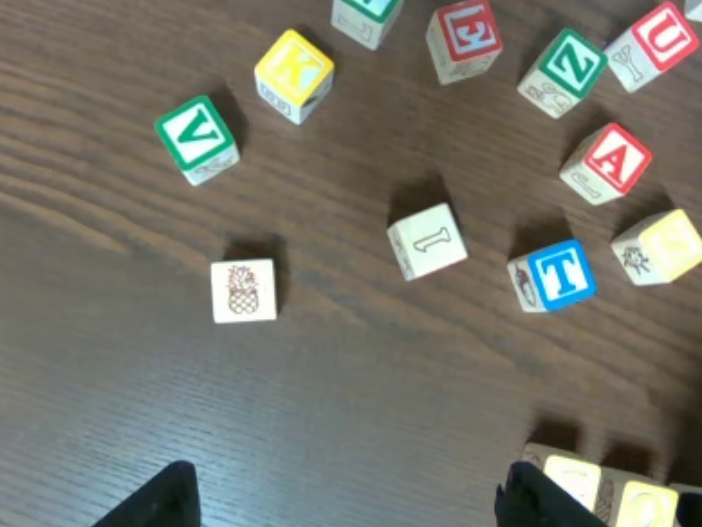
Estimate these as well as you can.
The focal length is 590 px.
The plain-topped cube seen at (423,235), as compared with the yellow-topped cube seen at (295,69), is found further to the right in the image.
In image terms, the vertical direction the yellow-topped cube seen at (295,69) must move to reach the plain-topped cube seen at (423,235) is down.
